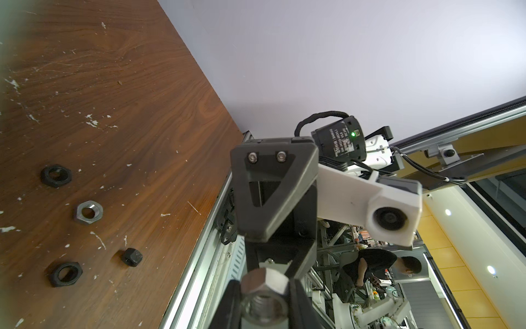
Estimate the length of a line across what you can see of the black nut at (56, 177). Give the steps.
Actual span ≈ 2.4 cm
Opposite edges: (56, 164), (56, 187)
Span in pixels = 187 - 164 = 23 px
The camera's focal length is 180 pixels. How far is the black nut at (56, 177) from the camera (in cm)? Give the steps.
Depth = focal length × actual span / span in pixels = 180 × 2.4 / 23 = 18.8 cm
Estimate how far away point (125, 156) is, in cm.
28.0
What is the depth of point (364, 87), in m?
0.52
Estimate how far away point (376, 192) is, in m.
0.15
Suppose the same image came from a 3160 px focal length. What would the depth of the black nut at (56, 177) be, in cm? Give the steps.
Depth = focal length × actual span / span in pixels = 3160 × 2.4 / 23 = 329.7 cm
